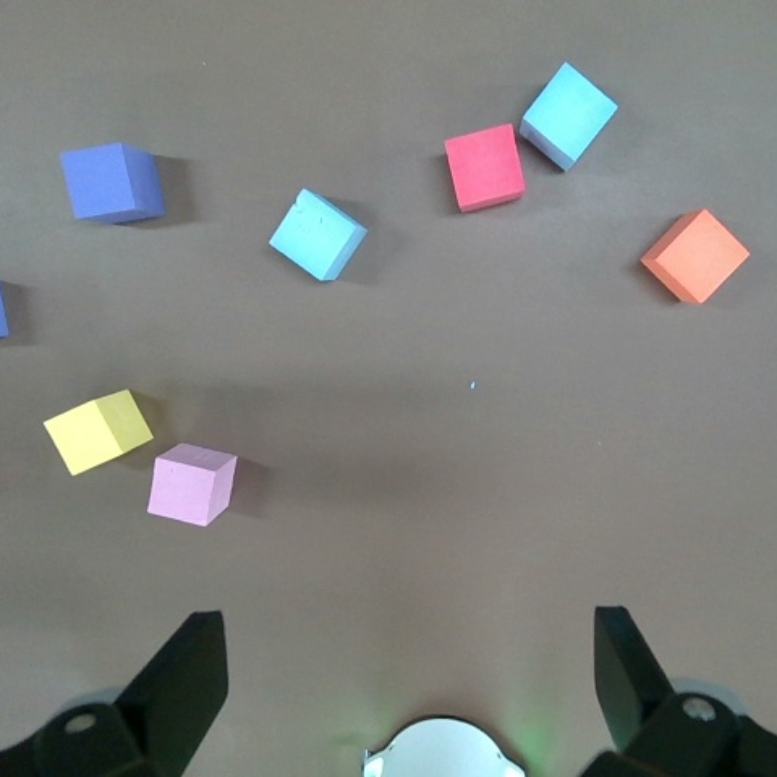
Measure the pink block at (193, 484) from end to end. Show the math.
Real span ~ 7.9 cm
Edge pixels: (154, 475), (231, 493)
Span in pixels = sqrt((231 - 154)**2 + (493 - 475)**2) = 79 px
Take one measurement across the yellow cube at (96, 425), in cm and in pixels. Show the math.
Real span ~ 5.8 cm
Edge pixels: (86, 404), (111, 458)
Span in pixels = sqrt((111 - 86)**2 + (458 - 404)**2) = 60 px
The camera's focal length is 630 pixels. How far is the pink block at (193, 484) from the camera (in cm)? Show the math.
Depth = focal length * real span / span in pixels = 630 * 7.9 / 79 = 63.0 cm
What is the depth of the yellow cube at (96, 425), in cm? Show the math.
Depth = focal length * real span / span in pixels = 630 * 5.8 / 60 = 60.9 cm
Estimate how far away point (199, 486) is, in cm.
62.3
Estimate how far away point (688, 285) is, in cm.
56.5
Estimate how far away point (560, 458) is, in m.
0.662
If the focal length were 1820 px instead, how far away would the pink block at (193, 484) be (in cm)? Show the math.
Depth = focal length * real span / span in pixels = 1820 * 7.9 / 79 = 182.0 cm
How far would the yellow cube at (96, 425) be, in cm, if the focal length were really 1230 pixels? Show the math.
Depth = focal length * real span / span in pixels = 1230 * 5.8 / 60 = 118.9 cm
